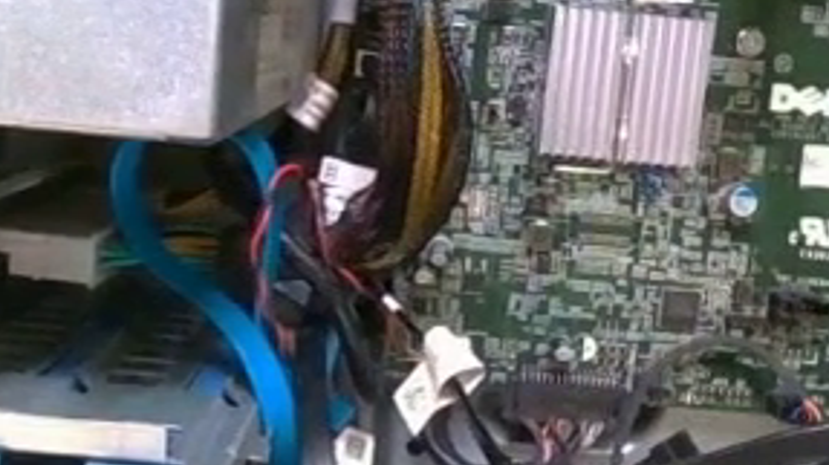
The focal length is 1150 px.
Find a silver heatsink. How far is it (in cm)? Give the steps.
Pixel: (625, 67)
Edge pixels: (546, 75), (703, 94)
Span in pixels = √((703 − 546)² + (94 − 75)²) = 158 px
Real span ≈ 4.3 cm
Distance = focal length × real span / span in pixels = 1150 × 4.3 / 158 = 31.3 cm
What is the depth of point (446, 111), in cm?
24.5
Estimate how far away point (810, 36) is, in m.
0.31
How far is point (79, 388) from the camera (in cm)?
21.6
